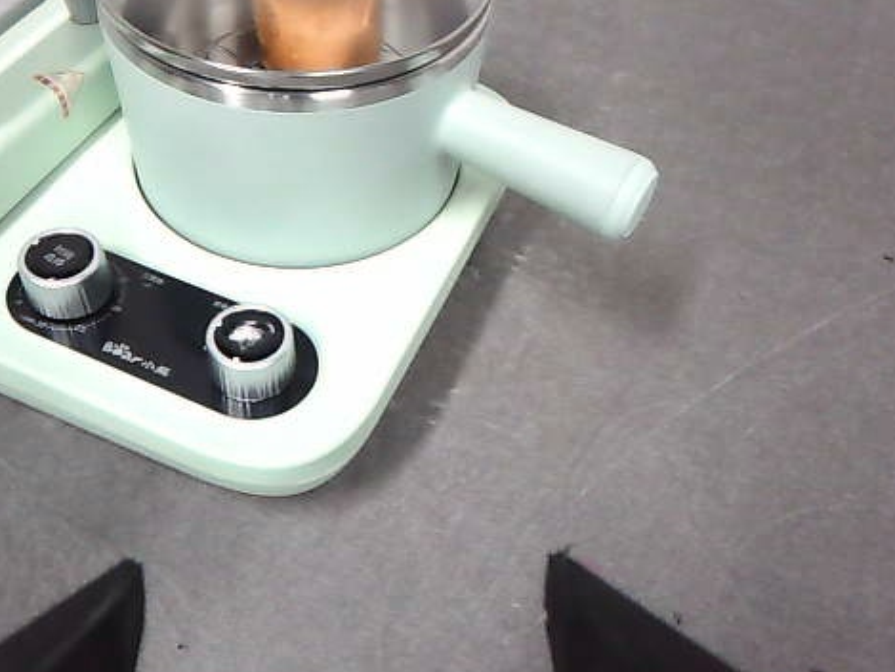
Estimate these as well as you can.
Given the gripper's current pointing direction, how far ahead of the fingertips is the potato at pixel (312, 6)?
26.0 centimetres
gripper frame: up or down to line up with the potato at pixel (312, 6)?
up
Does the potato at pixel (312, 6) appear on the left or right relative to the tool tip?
left
